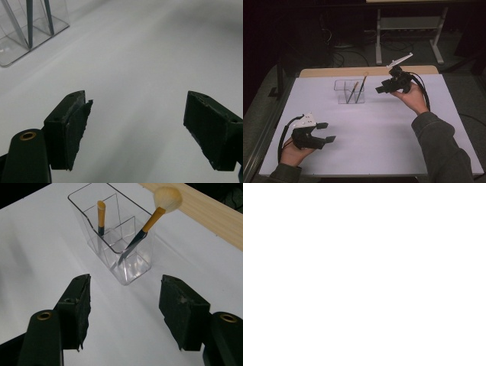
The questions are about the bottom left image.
Which is closer to where the photo was taken from, the smaller flat brush near (101, 217) or the holder near (115, 240)? The smaller flat brush.
Which is nearer to the camera, would you say: the point at (101, 257) or the fluffy brush near (153, 219)? The fluffy brush near (153, 219).
Is the point at (100, 264) out past 15 centimetres from the camera? Yes.
